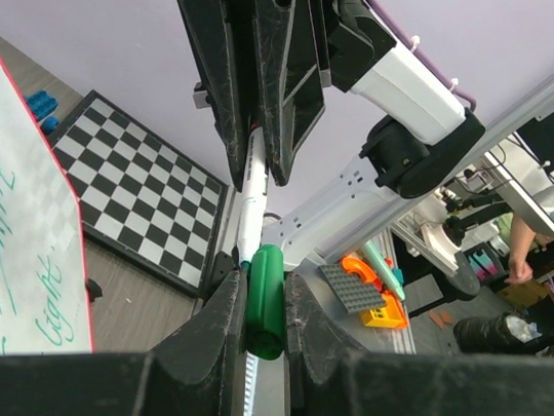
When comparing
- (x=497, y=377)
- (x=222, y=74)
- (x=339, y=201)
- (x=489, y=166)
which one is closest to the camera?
(x=497, y=377)

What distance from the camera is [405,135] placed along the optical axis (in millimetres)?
538

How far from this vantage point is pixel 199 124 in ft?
2.88

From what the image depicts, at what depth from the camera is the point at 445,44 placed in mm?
776

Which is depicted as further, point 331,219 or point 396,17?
point 396,17

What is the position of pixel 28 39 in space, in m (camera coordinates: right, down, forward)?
(-0.447, -0.302, 0.795)

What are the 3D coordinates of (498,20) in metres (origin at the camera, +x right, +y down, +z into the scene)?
(0.367, -0.311, 0.750)

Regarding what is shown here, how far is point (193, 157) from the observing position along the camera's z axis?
915 millimetres

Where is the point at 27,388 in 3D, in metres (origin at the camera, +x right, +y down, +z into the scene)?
(-0.018, 0.013, 0.031)

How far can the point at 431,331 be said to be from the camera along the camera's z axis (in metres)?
3.15

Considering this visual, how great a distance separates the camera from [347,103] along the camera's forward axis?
0.85 m

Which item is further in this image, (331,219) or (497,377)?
(331,219)

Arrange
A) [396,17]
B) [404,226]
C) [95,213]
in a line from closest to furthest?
1. [95,213]
2. [396,17]
3. [404,226]

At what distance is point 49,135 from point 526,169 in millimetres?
1037

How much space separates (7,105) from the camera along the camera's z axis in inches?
16.58

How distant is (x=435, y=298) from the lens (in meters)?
2.57

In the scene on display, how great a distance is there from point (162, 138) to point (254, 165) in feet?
2.42

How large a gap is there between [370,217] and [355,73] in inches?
22.52

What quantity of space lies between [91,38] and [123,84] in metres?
0.09

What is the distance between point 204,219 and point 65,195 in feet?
0.95

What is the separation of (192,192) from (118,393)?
0.81 m

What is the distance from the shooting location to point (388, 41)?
1.171 ft

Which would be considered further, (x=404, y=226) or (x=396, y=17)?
(x=404, y=226)
